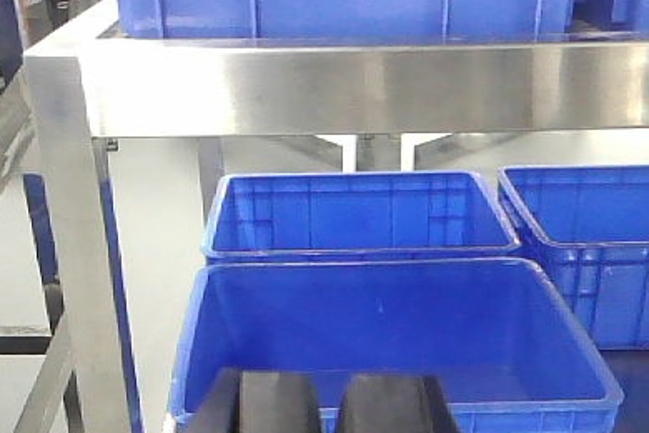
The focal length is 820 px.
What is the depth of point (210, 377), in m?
0.921
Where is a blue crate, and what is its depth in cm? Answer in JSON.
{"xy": [485, 325], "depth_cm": 104.9}
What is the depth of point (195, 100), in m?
0.556
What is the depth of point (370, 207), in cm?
133.8
